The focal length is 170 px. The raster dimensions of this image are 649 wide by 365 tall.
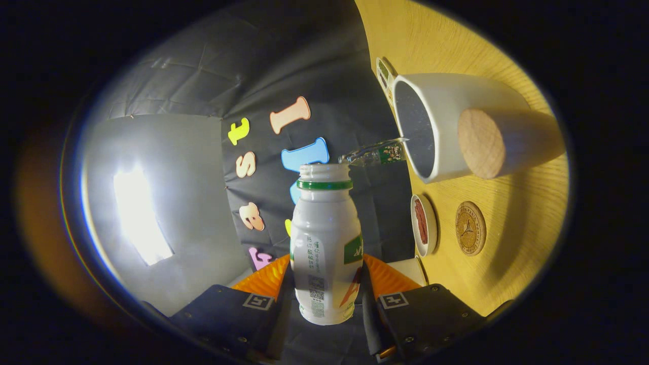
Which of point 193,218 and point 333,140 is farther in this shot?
point 193,218

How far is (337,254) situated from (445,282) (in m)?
0.320

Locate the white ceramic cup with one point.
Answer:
(445, 126)

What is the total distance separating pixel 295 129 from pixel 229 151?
0.674 m

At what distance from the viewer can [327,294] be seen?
0.092 metres

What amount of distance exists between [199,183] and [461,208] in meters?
1.879

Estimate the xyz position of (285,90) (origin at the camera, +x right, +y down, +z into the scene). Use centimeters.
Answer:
(-27.6, -70.2, 83.6)

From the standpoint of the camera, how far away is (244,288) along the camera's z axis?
0.071 meters

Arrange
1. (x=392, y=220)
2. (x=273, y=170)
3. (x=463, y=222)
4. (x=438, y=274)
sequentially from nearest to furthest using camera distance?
(x=463, y=222), (x=438, y=274), (x=392, y=220), (x=273, y=170)

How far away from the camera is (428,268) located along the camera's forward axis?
35.3cm

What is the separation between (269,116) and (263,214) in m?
0.752

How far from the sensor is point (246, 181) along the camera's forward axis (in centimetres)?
109.1

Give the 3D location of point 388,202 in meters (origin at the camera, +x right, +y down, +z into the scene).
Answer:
(0.265, 0.068, 0.726)

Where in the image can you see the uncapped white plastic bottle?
(325, 243)

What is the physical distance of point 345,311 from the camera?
10.3cm

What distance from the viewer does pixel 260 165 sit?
1025mm

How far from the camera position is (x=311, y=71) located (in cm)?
71.8

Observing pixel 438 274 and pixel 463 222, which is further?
pixel 438 274

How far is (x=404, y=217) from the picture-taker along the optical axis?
69.8 cm
